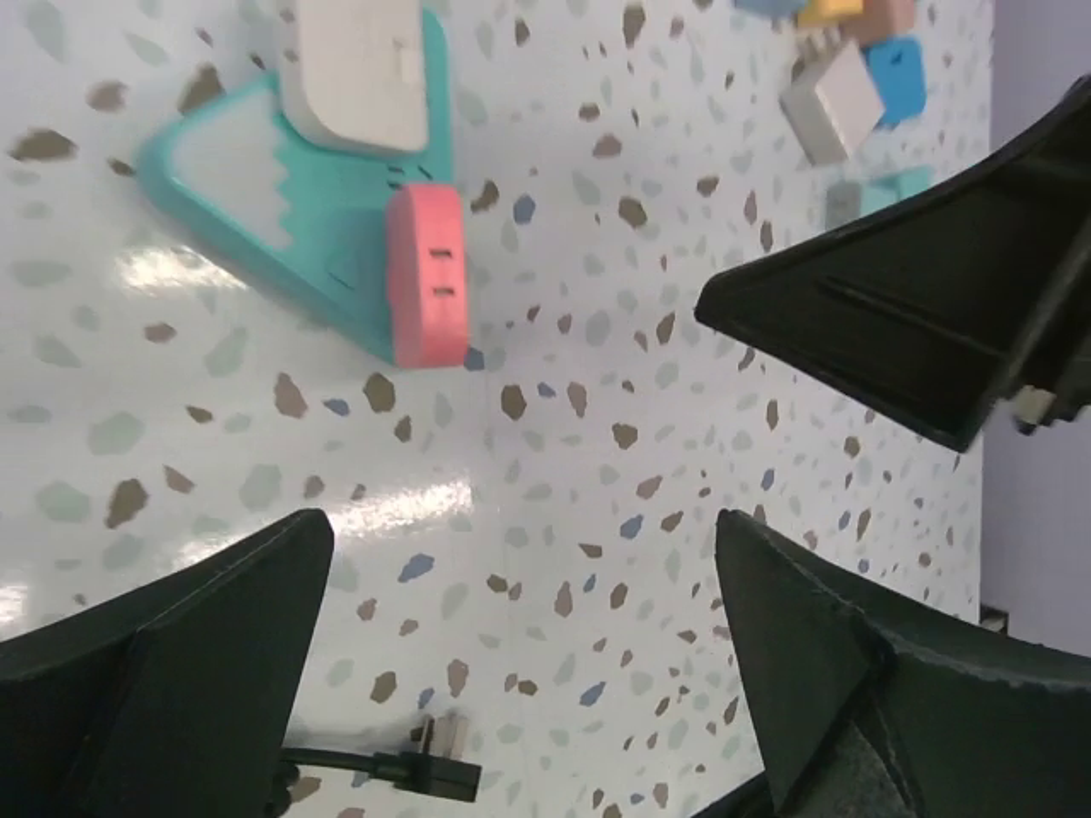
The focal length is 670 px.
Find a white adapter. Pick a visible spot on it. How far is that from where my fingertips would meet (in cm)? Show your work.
Where the fingertips would meet: at (519, 524), depth ≈ 14.8 cm
White adapter: at (353, 94), depth ≈ 23.4 cm
Ahead = object depth - fingertip depth = 23.4 - 14.8 = 8.6 cm
Right of the fingertips ≈ -6.4 cm
Down from the fingertips ≈ -13.8 cm
Straight-line distance = sqrt(ahead^2 + right^2 + down^2) = sqrt(8.6^2 + (-6.4)^2 + (-13.8)^2) = 17.5 cm
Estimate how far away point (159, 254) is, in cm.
25.7
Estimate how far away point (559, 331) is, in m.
0.359
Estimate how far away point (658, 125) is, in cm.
38.1
